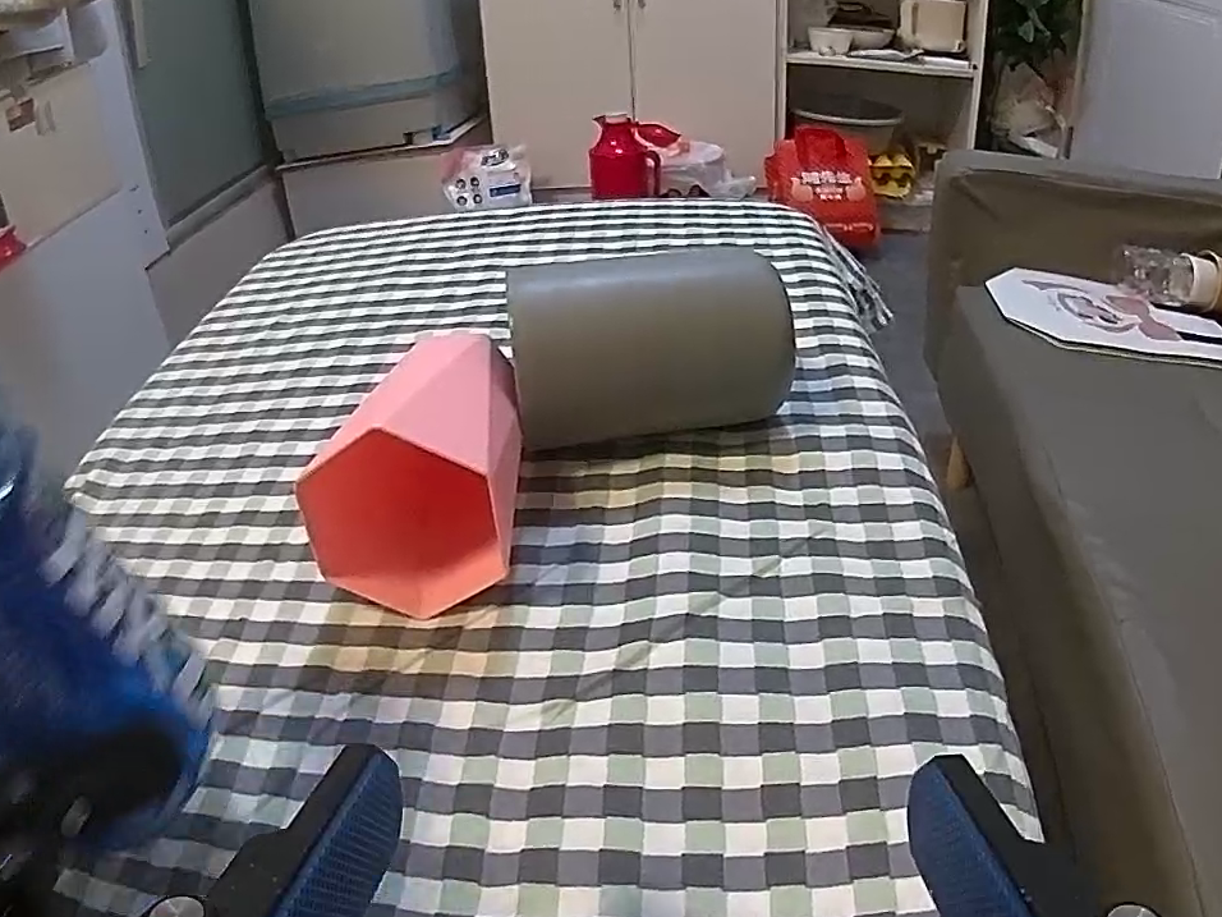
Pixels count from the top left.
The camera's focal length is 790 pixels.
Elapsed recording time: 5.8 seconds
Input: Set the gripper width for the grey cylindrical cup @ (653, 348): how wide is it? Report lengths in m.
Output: 0.068 meters
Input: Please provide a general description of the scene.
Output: The photo shows an indoor room with a cloth-covered table on which a pink hexagonal container and a grey cylindrical object lie on their sides. Two gripper fingers are visible at the lower edge, and a blurred blue object appears at the left. A sofa stands to the right, with cabinets, shelves and household items in the background.
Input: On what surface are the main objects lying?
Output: A table with a checked tablecloth
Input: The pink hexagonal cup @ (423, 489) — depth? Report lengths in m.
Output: 0.223 meters
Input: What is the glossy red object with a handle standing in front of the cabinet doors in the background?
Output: A red jug or thermos flask
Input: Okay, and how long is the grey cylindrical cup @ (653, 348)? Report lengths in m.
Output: 0.102 meters
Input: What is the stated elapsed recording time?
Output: The stated elapsed recording time is 5.8 seconds.
